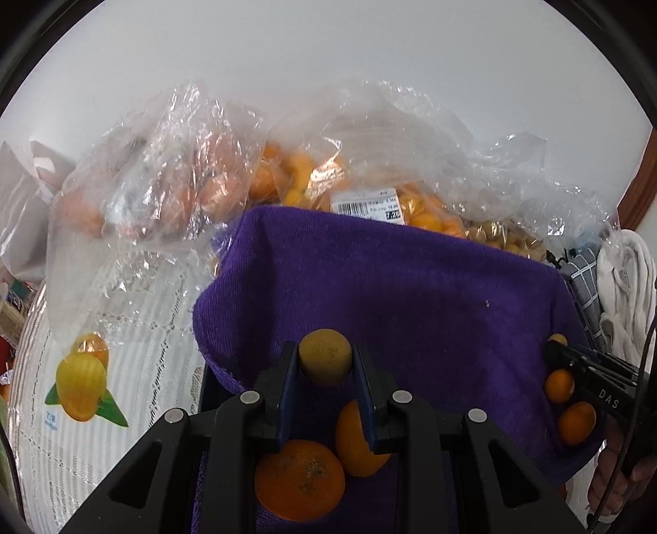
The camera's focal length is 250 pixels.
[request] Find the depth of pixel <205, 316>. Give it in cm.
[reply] 11cm
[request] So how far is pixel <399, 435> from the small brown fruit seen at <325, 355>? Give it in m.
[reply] 0.05m
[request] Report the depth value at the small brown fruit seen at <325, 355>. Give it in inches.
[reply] 4in
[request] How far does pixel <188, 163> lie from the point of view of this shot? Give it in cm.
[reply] 15cm
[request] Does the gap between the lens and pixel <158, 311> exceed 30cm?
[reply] no
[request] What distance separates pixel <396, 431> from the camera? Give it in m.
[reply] 0.06m
